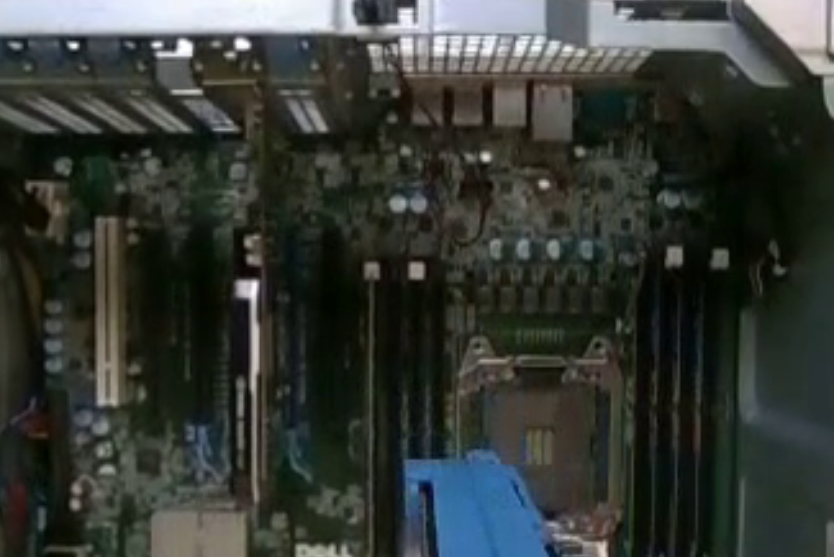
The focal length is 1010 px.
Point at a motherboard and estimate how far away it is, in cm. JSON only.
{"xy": [188, 252], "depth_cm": 46.6}
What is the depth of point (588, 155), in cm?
46.0
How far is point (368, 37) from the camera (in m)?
0.31
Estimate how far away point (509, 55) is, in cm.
36.6
